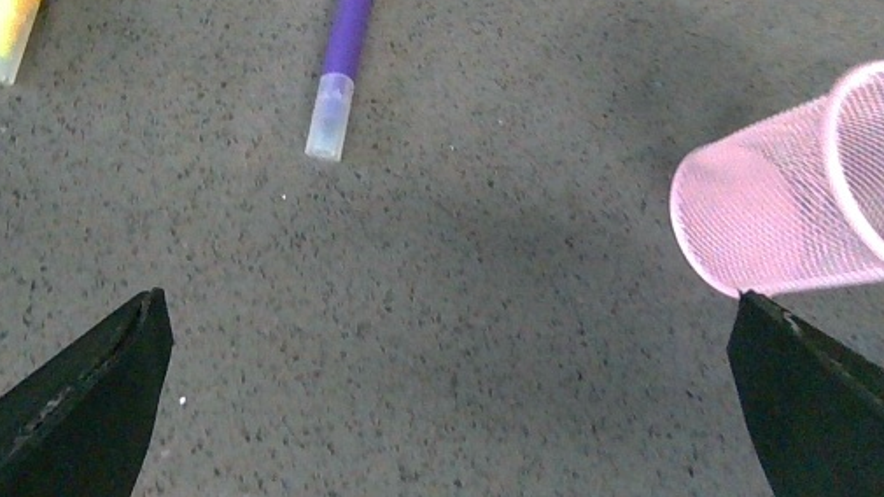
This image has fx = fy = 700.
- For alignment with the cup, is a left correction of the hand required? True or false?
- false
- Along the gripper's forward direction, how far do the fingertips have left to the cup? (in cm) No need to be exact. Reply in plain English.
- Along where the gripper points, the separation between its tips and the cup is 14 cm.
- From the wrist camera view, how far is the purple pen from the fingertips? (in cm) No need to be exact. Reply in plain English.
- The separation between the fingertips and the purple pen measures 23 cm.
